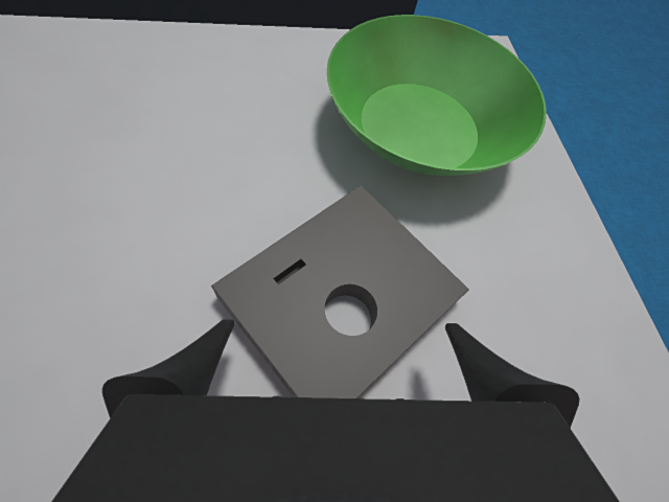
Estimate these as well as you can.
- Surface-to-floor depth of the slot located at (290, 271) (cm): 0.9
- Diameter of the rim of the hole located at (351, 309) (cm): 2.7
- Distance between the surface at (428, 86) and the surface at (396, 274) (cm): 16.7
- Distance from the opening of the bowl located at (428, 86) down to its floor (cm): 3.5
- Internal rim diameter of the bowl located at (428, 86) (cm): 13.7
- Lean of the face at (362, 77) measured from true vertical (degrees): 42
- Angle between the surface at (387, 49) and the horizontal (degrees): 52
